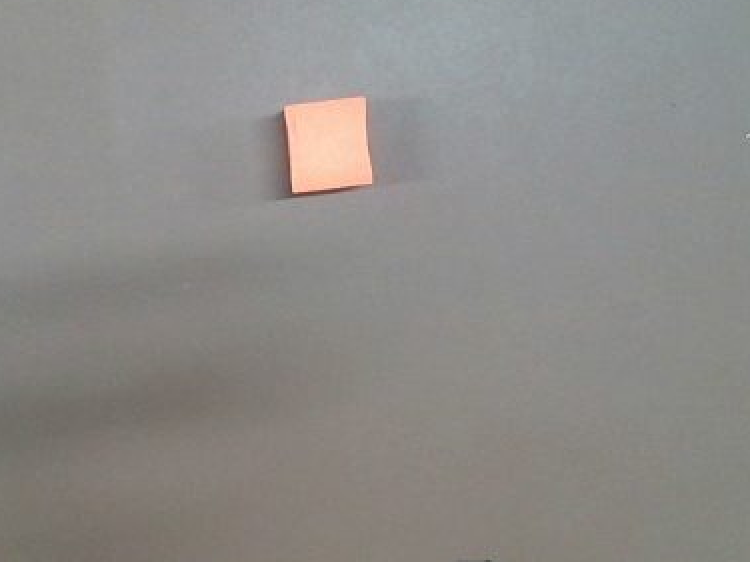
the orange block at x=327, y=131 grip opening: 0.056 m
